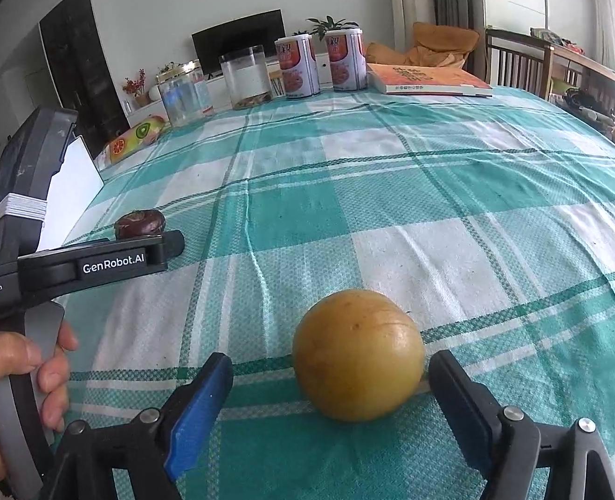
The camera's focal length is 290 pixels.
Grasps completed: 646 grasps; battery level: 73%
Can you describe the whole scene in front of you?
A round yellowish fruit sits between two gripper jaws on a table covered with a green and white checked cloth, and a hand is holding another black gripper device on the left near a small dark fruit. Clear containers, cans and an orange-covered book are at the far end of the table. Behind it is a room with a dark screen, a plant and a wooden chair.

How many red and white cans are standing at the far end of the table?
There are two red and white cans.

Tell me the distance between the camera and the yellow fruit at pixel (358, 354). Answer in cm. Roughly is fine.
Roughly 8 centimeters

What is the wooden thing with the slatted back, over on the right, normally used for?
It is a chair, which is normally used for sitting on.

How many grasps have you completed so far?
I have completed 646 grasps.

